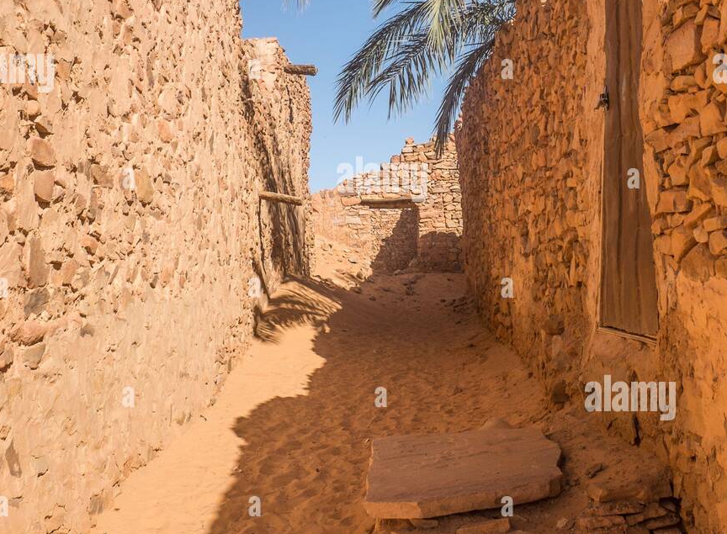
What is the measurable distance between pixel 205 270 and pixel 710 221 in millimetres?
3937

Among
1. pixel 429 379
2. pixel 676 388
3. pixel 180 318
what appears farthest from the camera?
pixel 429 379

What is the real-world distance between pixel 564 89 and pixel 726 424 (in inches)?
117

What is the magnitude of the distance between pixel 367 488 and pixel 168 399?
1851mm

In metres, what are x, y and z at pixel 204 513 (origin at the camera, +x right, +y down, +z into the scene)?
(-0.86, 1.33, 3.61)

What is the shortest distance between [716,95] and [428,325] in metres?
7.14

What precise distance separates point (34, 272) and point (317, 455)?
7.67 ft

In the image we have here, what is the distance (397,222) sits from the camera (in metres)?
17.5

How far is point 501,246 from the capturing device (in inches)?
278

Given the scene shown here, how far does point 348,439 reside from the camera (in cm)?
469

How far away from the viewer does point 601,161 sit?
3635 mm

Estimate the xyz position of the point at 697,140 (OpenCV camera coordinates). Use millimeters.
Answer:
(1244, -469, 2304)

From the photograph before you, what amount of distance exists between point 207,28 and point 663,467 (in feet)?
15.7

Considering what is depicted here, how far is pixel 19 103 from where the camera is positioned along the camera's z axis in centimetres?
265

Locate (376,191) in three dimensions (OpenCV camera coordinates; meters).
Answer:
(0.35, -1.98, 16.44)

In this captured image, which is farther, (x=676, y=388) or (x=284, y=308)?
(x=284, y=308)

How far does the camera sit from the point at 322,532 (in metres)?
3.31

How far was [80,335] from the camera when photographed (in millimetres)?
3180

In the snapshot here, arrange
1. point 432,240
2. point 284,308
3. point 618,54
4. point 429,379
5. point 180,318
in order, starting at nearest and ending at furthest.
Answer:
point 618,54 < point 180,318 < point 429,379 < point 284,308 < point 432,240

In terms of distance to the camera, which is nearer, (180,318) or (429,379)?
(180,318)

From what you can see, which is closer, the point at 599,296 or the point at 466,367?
the point at 599,296

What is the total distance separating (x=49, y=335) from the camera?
288cm

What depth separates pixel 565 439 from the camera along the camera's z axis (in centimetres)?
344
